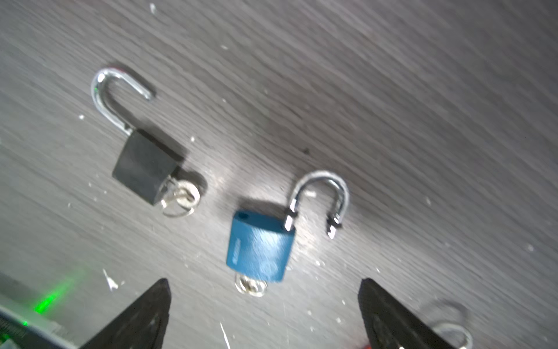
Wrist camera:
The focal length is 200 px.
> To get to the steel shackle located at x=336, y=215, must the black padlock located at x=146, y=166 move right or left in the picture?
right
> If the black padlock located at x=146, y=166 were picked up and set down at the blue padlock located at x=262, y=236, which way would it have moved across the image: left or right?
right
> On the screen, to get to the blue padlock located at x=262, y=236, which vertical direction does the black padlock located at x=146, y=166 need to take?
down
